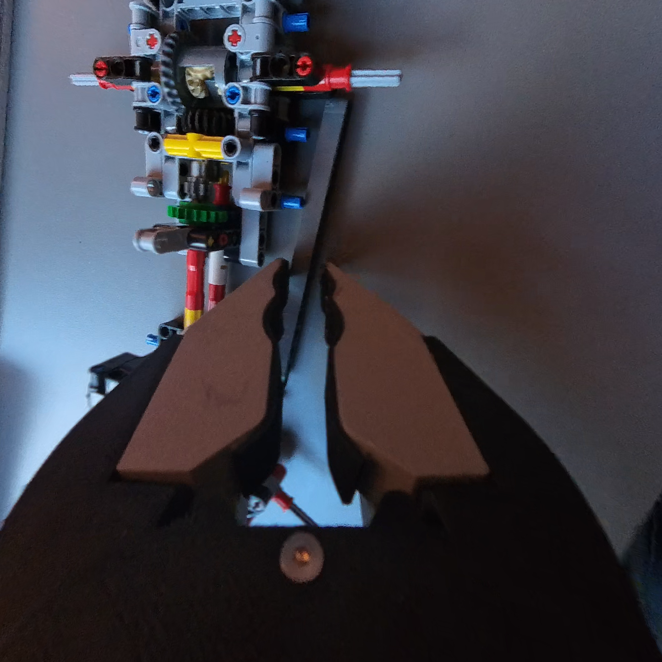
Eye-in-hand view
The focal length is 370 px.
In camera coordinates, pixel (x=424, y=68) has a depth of 12 cm.
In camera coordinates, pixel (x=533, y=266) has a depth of 14 cm.
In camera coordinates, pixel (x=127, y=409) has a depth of 7 cm.
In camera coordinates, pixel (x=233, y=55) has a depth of 11 cm.
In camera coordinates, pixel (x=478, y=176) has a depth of 13 cm.
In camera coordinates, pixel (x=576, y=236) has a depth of 13 cm.
